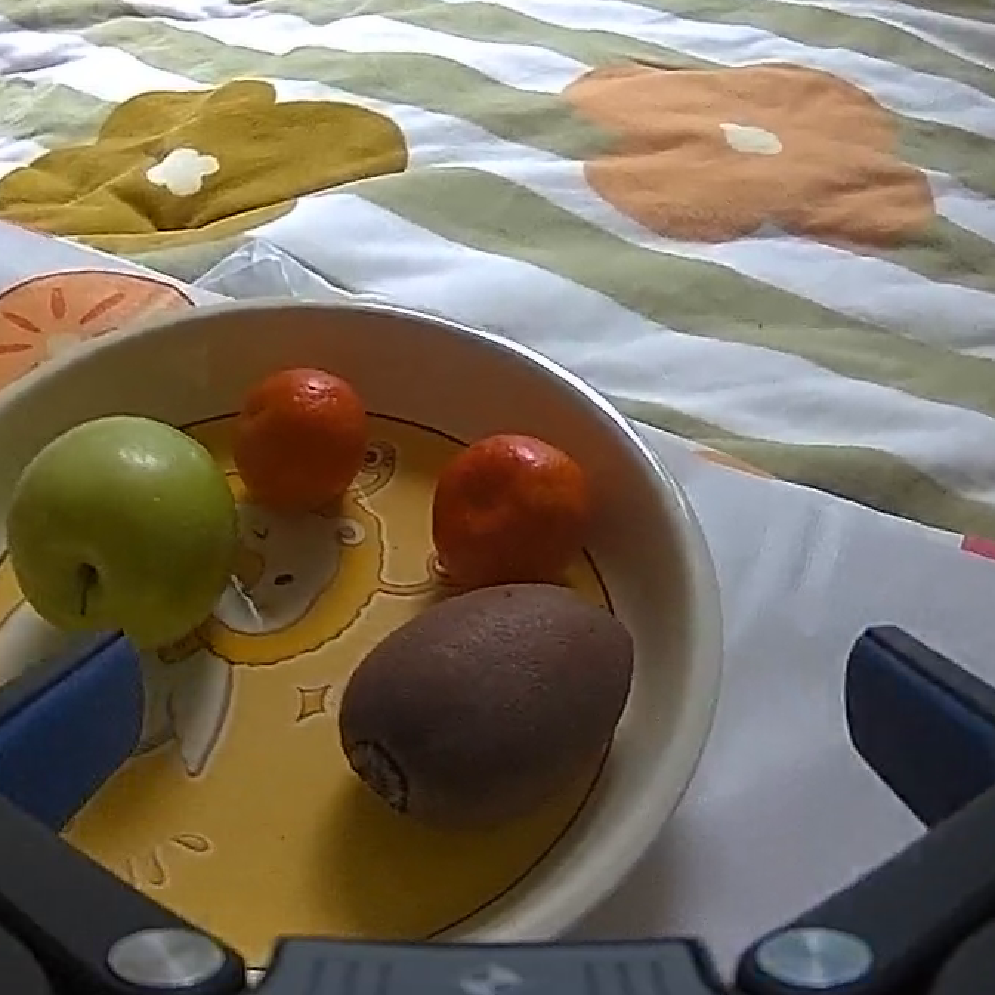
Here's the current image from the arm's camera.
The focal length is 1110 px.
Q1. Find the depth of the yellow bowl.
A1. 22.7 cm

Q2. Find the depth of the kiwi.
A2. 21.4 cm

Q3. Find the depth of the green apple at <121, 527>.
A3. 23.2 cm

